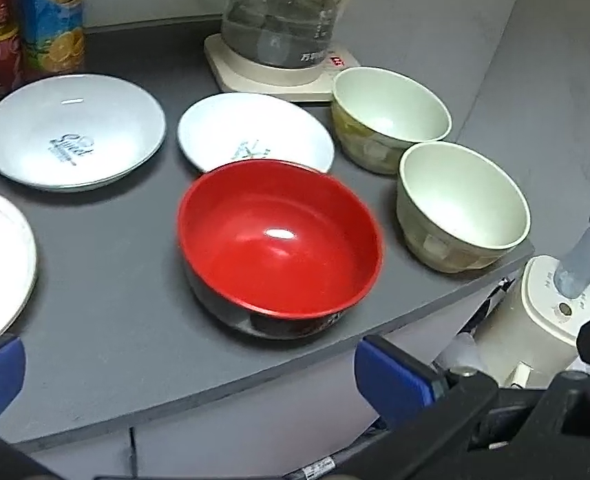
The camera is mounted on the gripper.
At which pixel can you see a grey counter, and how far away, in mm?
(121, 309), 406 mm
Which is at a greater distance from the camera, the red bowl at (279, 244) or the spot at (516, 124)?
Probably the spot at (516, 124).
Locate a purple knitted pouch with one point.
I don't see a purple knitted pouch.
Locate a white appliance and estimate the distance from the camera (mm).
(541, 316), 861 mm
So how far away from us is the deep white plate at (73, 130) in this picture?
Looks like 526 mm.
